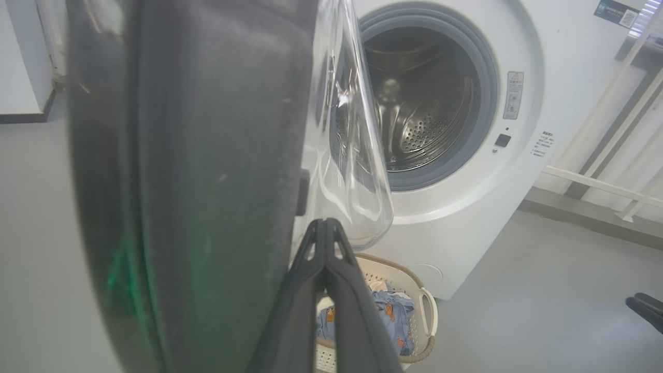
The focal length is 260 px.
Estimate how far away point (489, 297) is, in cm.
72.9
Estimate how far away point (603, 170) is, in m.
1.252
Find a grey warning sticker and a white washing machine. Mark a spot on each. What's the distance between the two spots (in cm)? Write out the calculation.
Grey warning sticker: pixel (516, 75), depth ≈ 41.8 cm
White washing machine: pixel (491, 70), depth ≈ 42.0 cm
Offset in the image plane ≈ 4.3 cm
Depth offset = 42.0 − 41.8 = 0.2 cm
Straight-line distance = √(offset in the image plane² + depth offset²) = √(4.3² + 0.2²) = 4.3 cm
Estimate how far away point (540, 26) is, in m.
0.373
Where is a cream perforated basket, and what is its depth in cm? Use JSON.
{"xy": [380, 270], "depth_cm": 59.4}
